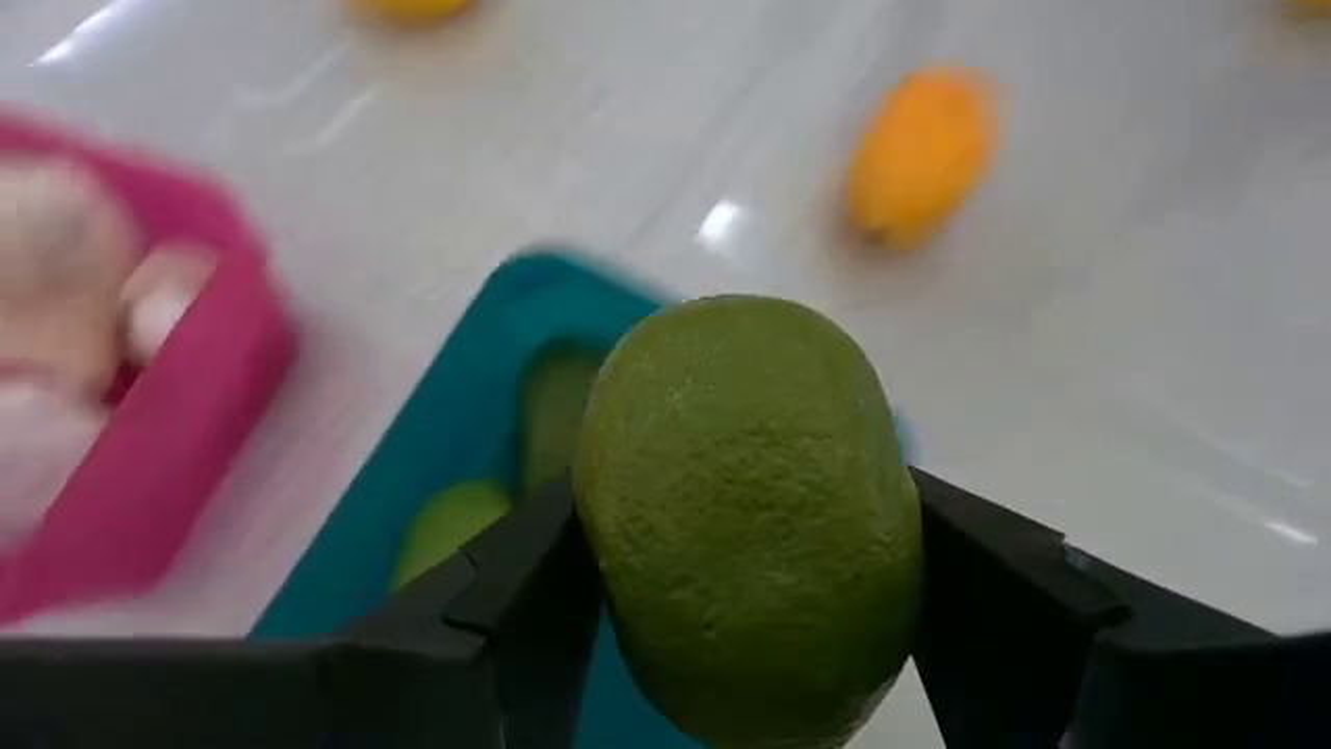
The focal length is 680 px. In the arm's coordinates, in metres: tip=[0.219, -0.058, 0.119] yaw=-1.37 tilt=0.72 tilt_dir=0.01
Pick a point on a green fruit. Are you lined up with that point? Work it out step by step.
Green fruit: at (751, 502)
Where the gripper would land if lowered vertically: (733, 498)
Error right in the picture ≈ -0.008 m (measured in the arm's xy plane; from this camera angle, the point appears right of the landing spot)
Error up in the picture ≈ -0.008 m
Picture right, in the arm's axes = (cos(yaw), sin(yaw)) = (cos(-1.37), sin(-1.37)) = (0.199, -0.980)
Picture up, in the arm's axes = (-sin(yaw), cos(yaw)) = (0.980, 0.199)
Move = error right · picture right + error up · picture up = -0.008 · (0.199, -0.980) + (-0.008) · (0.980, 0.199) = (-0.009, 0.006) m
New position = tip + move = (0.219, -0.058) + (-0.009, 0.006) = (0.210, -0.052) m
Length of the move = √((-0.009)² + 0.006²) = 0.011 m
Lined up (within 0.02 m)? 0.011 < 0.02, so yes
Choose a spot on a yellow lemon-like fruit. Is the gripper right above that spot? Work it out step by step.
Yellow lemon-like fruit: at (922, 159)
Where the gripper would land if lowered vertically: (733, 498)
Error right in the picture ≈ 0.095 m
Error up in the picture ≈ 0.141 m
Picture right, in the arm's axes = (cos(yaw), sin(yaw)) = (cos(-1.37), sin(-1.37)) = (0.199, -0.980)
Picture up, in the arm's axes = (-sin(yaw), cos(yaw)) = (0.980, 0.199)
Move = error right · picture right + error up · picture up = 0.095 · (0.199, -0.980) + 0.141 · (0.980, 0.199) = (0.157, -0.065) m
New position = tip + move = (0.219, -0.058) + (0.157, -0.065) = (0.376, -0.123) m
Length of the move = √(0.157² + (-0.065)²) = 0.170 m
Lined up (within 0.02 m)? 0.170 ≥ 0.02, so no
